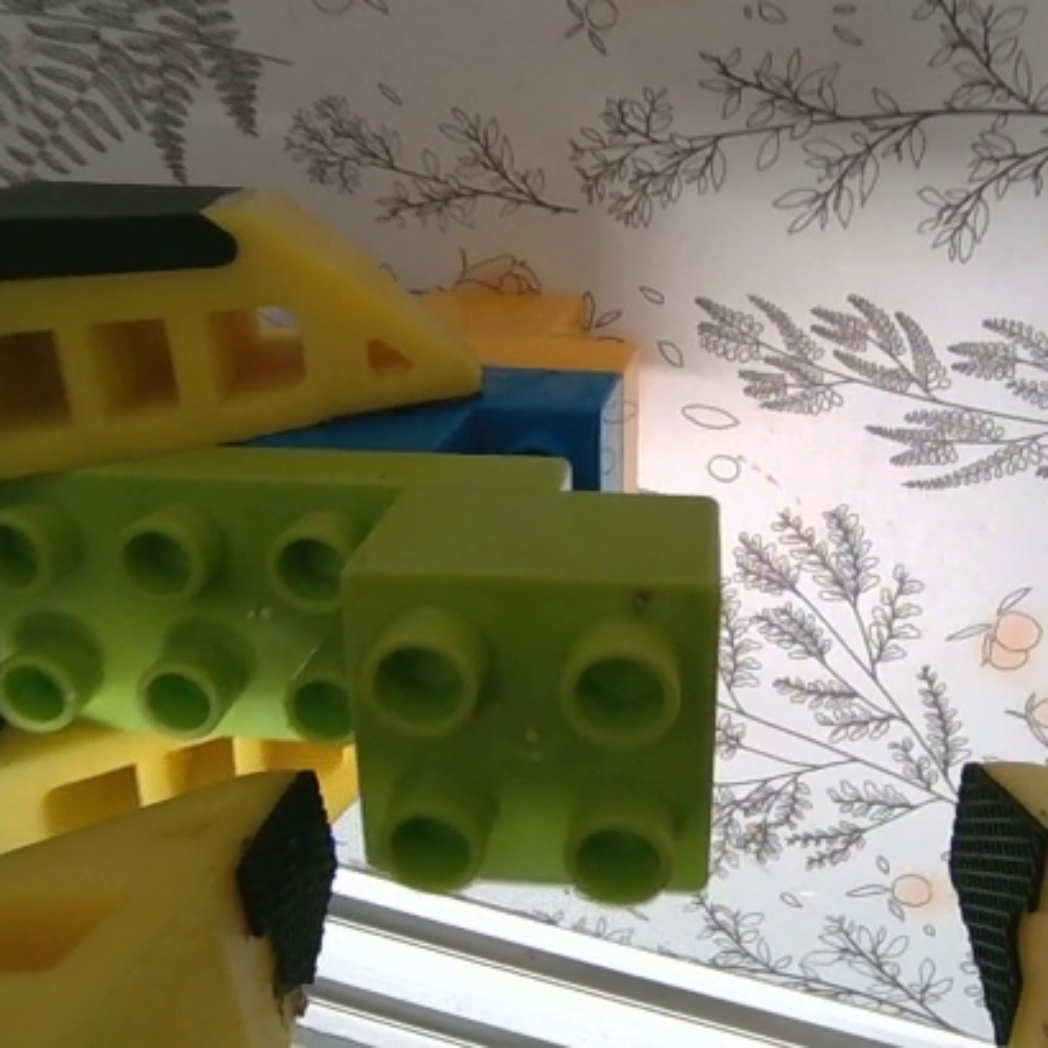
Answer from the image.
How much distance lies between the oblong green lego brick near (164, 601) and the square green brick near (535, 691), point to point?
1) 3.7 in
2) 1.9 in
2) 1.9 in

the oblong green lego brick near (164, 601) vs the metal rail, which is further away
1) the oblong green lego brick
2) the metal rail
2) the metal rail

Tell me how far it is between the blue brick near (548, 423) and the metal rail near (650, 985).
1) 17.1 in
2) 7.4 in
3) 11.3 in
2) 7.4 in

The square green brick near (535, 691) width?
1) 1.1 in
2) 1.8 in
1) 1.1 in

